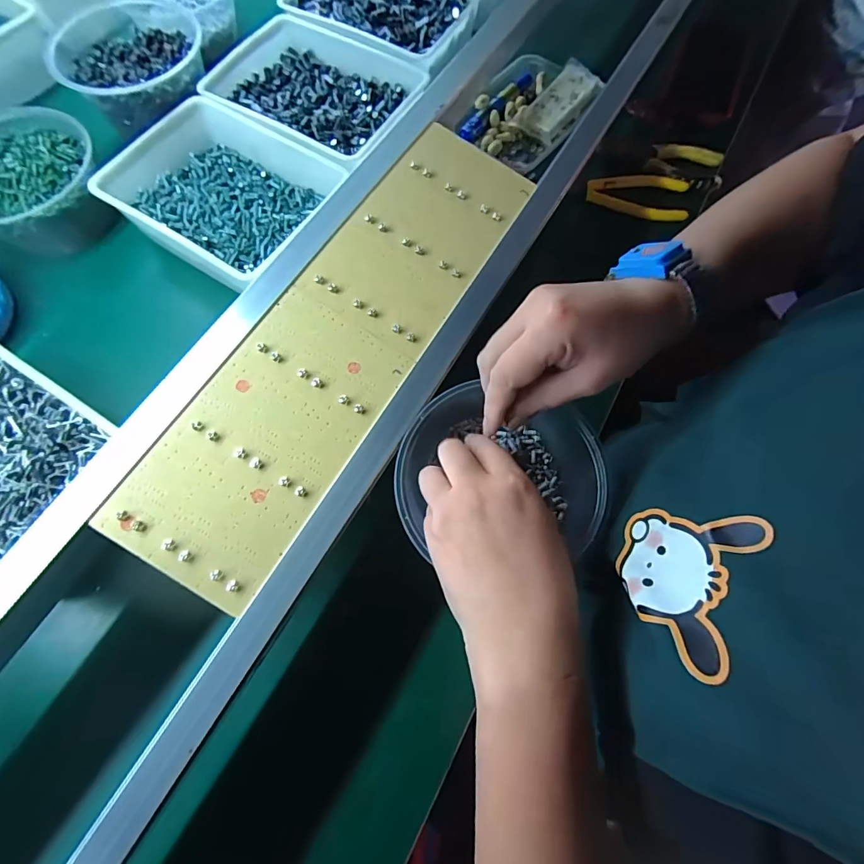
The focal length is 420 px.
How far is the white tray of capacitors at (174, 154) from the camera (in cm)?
39.5
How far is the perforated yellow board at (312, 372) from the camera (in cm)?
31.1
